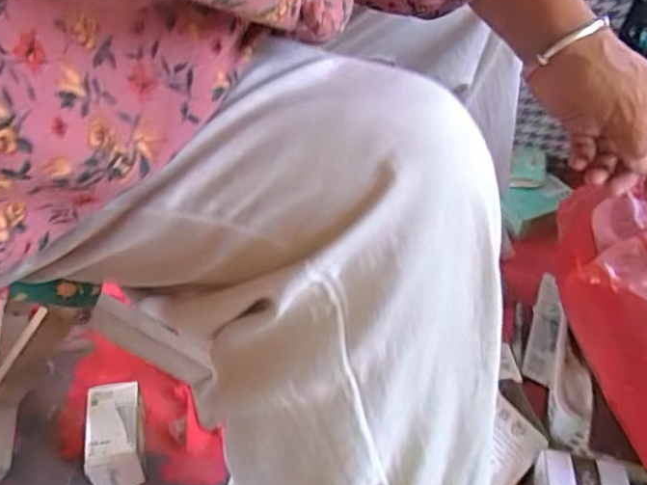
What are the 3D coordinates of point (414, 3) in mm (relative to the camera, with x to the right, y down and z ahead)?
(61, -164, 430)

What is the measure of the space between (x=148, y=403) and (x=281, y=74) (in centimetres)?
50.7

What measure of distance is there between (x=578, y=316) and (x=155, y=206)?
1.401 feet

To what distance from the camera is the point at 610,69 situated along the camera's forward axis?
1.326 ft

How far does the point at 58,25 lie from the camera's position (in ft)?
0.63

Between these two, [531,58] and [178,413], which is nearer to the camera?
[531,58]

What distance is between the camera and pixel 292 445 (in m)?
0.31

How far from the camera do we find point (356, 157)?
0.23 meters

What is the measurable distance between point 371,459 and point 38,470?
44.5 cm

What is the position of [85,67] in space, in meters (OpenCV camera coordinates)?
(-0.081, -0.059, 0.205)

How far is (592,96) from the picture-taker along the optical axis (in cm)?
41.1

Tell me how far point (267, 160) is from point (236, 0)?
66 mm

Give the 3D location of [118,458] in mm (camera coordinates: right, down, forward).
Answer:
(-188, 196, 569)

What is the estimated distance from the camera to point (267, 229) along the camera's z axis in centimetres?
24.1

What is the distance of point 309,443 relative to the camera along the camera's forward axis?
0.30 meters

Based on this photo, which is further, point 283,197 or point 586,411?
point 586,411

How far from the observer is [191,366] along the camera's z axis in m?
0.64

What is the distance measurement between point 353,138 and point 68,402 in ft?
1.85

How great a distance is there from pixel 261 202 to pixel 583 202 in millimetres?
426

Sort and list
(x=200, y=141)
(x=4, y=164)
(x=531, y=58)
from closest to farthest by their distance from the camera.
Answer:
(x=4, y=164), (x=200, y=141), (x=531, y=58)

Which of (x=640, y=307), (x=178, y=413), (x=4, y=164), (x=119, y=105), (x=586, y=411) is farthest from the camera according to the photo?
(x=178, y=413)

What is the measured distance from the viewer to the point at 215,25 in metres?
0.24

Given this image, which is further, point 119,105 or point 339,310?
point 339,310
